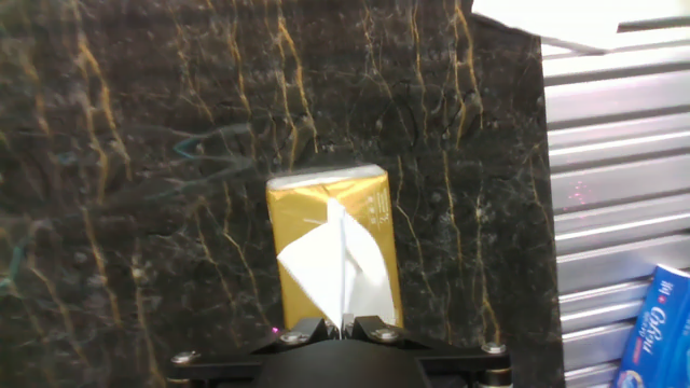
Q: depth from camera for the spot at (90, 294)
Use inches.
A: 15.3 inches
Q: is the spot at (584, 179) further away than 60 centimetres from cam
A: nope
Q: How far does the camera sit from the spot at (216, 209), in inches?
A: 15.6 inches
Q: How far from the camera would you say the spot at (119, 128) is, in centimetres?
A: 37.5 centimetres
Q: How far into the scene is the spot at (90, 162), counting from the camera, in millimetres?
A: 375 millimetres
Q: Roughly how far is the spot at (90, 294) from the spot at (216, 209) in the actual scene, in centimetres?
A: 11.9 centimetres
